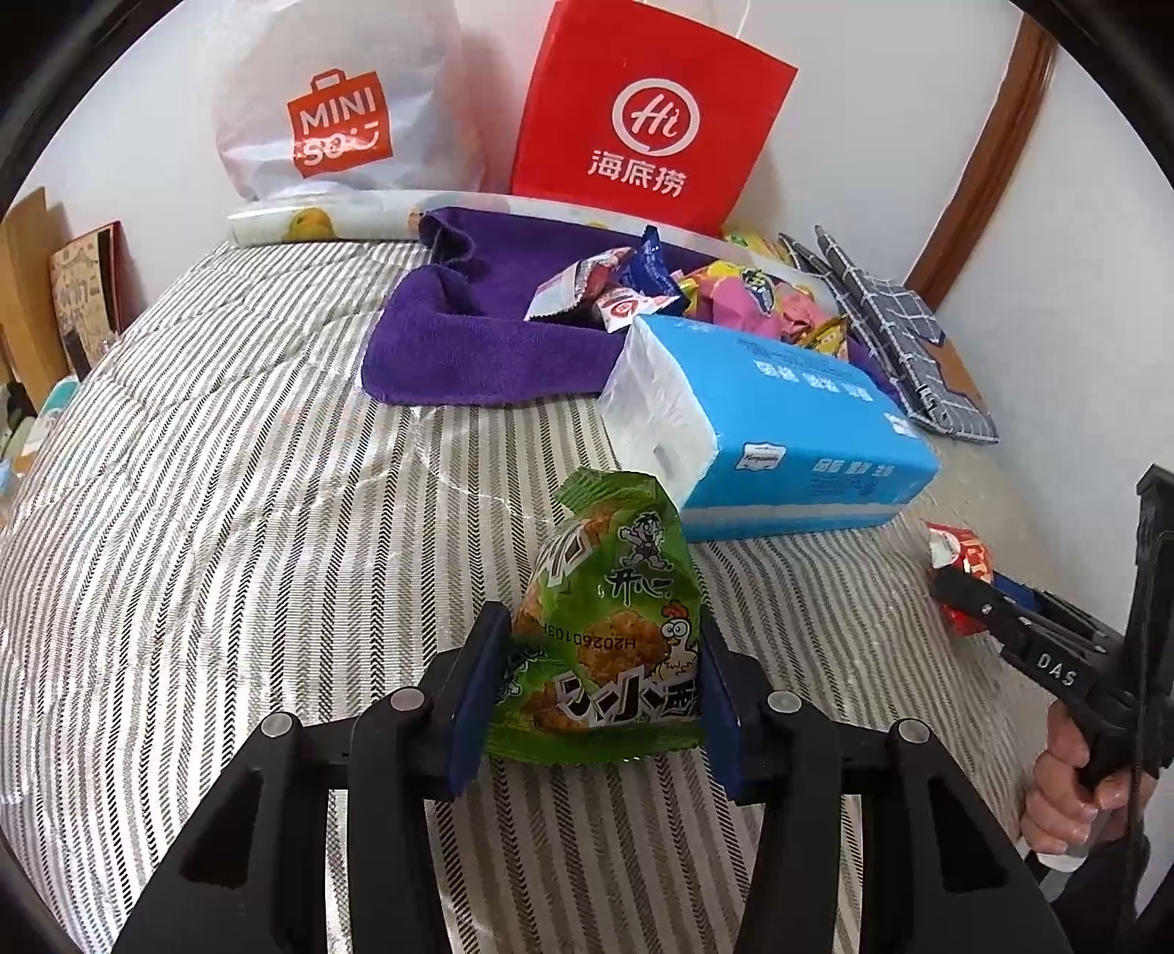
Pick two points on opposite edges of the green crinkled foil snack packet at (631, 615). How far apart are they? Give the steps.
Real size ≈ 4.5 cm
Edges: (515, 615), (699, 615)
Size in pixels = 699 - 515 = 184 px
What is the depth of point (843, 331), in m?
0.257
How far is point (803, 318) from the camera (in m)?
0.295
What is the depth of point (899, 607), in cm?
18.6
